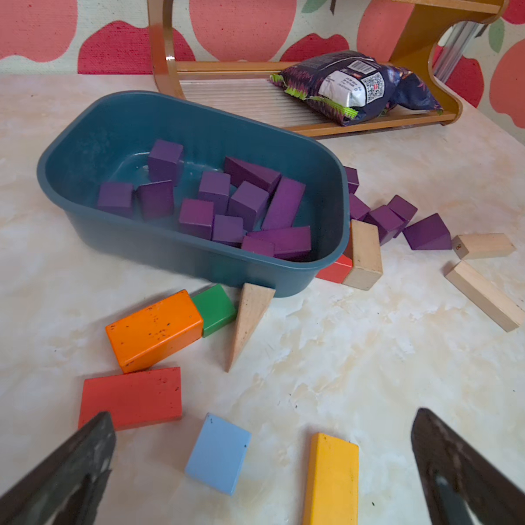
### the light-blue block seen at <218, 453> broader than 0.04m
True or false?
false

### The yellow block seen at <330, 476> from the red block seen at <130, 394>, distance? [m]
0.135

